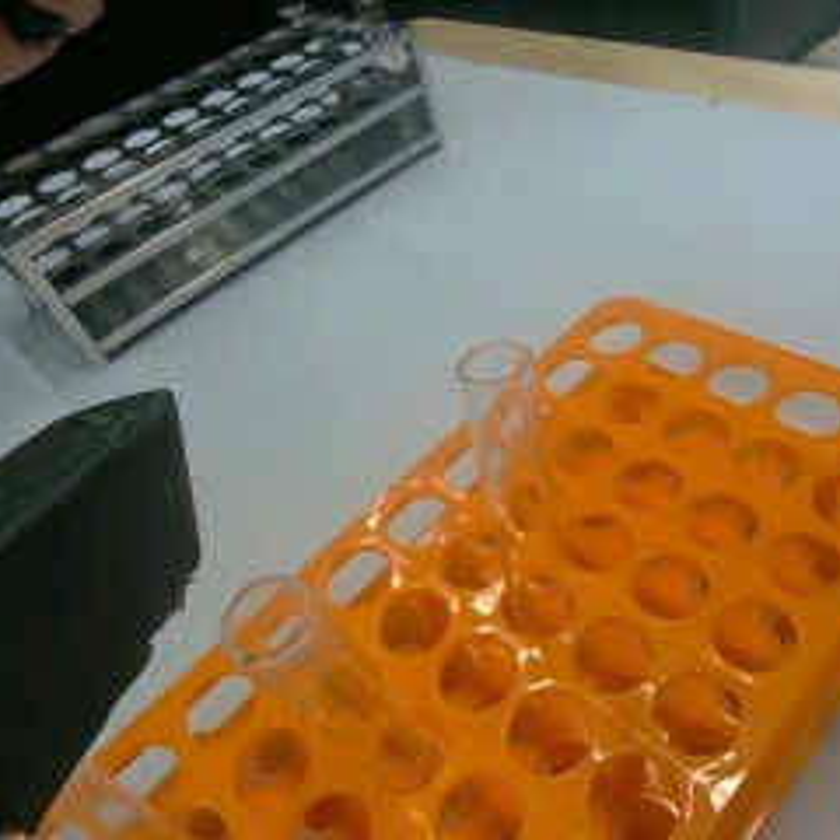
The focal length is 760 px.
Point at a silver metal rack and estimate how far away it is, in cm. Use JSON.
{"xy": [131, 211], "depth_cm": 36.9}
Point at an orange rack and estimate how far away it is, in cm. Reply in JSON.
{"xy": [754, 470], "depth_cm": 20.6}
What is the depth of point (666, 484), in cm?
20.8
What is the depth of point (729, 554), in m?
0.184
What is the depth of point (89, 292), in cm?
35.9
